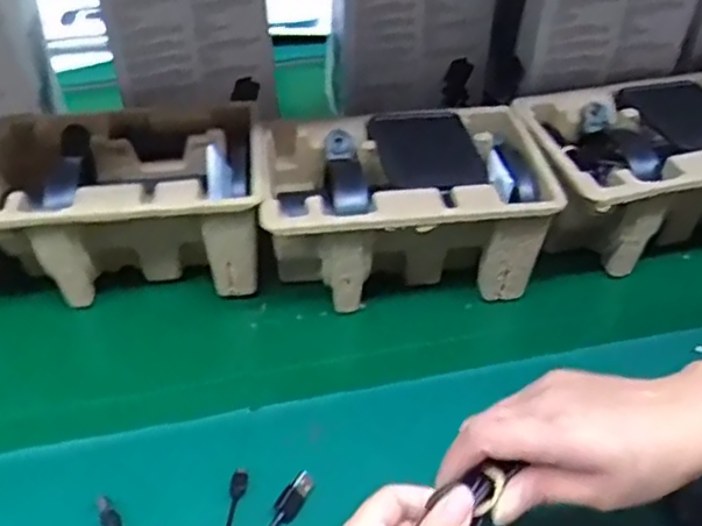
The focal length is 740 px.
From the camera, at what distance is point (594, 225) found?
612 mm

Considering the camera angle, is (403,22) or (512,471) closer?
(512,471)

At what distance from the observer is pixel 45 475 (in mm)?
490

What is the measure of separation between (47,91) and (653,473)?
1.957ft

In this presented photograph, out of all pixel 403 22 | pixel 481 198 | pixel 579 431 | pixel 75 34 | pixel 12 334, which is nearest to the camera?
pixel 579 431

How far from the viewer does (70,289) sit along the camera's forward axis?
1.957 feet

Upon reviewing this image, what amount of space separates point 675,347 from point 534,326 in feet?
0.350

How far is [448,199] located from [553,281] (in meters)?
0.148

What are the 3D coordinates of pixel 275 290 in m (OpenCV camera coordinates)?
(-0.064, 0.023, 0.627)

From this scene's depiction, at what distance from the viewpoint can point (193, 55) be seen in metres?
0.667

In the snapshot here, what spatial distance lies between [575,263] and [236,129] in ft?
1.034

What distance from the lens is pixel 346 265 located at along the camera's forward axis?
0.578m

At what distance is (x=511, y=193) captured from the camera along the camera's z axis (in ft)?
1.918

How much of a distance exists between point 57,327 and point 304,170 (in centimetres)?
24.9

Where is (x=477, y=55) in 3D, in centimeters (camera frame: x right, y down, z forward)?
(12.1, -19.9, 72.0)

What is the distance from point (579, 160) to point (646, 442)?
299 millimetres

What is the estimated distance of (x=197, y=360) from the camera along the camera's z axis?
0.613 meters

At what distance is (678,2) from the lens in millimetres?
684

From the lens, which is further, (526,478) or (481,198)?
(481,198)

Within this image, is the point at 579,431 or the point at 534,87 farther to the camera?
the point at 534,87

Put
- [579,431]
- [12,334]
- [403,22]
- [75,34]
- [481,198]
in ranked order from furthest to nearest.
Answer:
[75,34]
[403,22]
[12,334]
[481,198]
[579,431]

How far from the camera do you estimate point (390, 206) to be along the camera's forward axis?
1.834 ft

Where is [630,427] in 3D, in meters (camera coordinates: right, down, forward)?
(0.130, 0.077, 0.357)
